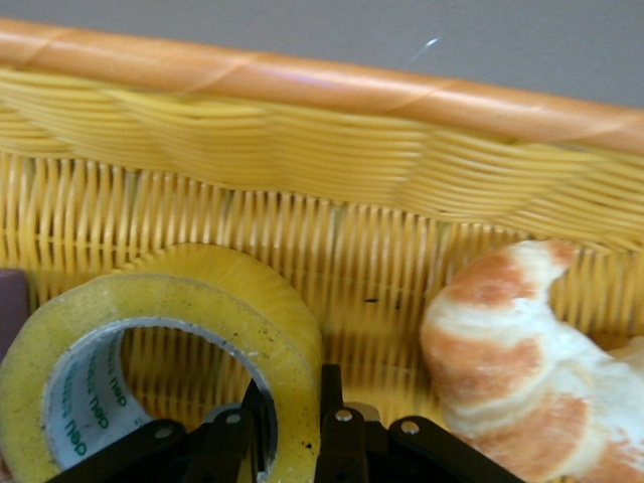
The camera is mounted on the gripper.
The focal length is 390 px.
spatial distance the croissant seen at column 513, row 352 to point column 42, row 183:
198 millimetres
